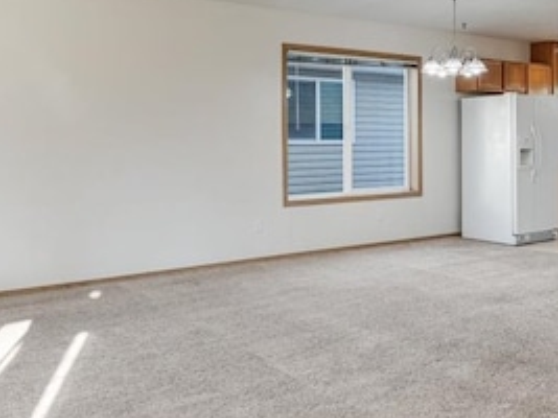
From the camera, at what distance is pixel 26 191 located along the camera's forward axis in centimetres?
527

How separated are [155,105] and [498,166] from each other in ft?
13.4

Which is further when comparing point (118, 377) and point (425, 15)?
point (425, 15)

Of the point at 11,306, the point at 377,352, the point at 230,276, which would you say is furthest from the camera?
the point at 230,276

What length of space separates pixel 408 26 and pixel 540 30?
170 cm

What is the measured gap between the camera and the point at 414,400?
310 centimetres

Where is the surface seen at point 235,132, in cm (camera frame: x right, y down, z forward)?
(-43, -76, 632)

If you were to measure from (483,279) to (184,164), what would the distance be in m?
2.90

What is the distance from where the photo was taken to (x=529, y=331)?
415 centimetres

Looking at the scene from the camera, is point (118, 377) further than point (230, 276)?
No

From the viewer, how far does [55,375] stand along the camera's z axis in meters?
3.52

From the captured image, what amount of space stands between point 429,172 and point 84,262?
424cm

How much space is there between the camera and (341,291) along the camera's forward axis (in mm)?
5314

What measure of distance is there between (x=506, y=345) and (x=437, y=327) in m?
0.52

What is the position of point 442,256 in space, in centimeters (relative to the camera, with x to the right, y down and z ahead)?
(172, 48, 680)

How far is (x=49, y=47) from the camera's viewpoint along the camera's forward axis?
17.3 feet

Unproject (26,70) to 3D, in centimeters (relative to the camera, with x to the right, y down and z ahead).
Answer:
(-204, -113, 519)

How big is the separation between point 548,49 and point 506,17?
2.05 m

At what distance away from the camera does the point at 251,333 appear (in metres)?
4.24

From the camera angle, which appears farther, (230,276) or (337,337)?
(230,276)

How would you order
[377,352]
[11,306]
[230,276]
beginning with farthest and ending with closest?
[230,276] > [11,306] > [377,352]

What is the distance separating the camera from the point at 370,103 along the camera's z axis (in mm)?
7519

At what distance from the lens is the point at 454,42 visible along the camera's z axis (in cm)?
787
